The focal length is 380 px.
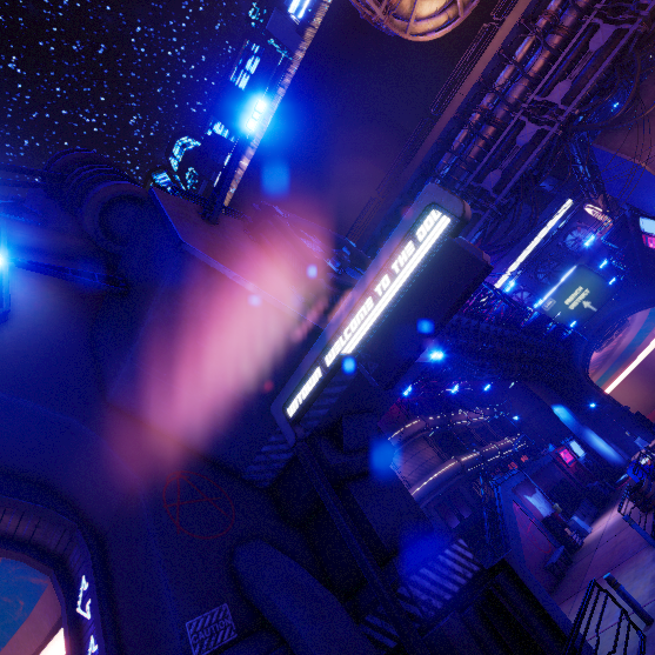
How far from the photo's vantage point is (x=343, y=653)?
6776 millimetres

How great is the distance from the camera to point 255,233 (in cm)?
1084

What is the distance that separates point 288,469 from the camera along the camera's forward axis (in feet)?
33.7

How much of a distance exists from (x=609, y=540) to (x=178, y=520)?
20.0 m

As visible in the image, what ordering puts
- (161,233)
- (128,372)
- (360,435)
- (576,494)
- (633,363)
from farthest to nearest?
(633,363) > (576,494) > (360,435) > (128,372) > (161,233)

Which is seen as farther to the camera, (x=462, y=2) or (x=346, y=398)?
(x=462, y=2)

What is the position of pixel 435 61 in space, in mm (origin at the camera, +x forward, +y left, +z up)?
(73752, -21924, 53892)

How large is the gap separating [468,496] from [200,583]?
30.1m

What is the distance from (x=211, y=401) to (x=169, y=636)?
4546mm

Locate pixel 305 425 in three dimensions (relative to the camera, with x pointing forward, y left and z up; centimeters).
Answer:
(962, 56, -244)

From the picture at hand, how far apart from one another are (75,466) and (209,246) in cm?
652

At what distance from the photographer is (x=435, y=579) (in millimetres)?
8345

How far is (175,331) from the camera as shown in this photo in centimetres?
895

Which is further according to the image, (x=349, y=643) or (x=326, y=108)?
(x=326, y=108)

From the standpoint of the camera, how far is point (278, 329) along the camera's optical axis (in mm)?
8669

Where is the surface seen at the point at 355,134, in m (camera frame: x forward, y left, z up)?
(71.02, -5.48, 37.36)

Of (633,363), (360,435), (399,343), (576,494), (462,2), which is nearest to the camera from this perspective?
(399,343)

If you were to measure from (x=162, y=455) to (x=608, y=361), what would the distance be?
78.6m

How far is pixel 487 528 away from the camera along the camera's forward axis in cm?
1928

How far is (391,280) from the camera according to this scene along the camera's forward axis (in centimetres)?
624

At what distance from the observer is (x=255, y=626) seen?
312 inches

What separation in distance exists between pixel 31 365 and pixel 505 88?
952 inches

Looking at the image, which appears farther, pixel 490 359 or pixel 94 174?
pixel 490 359
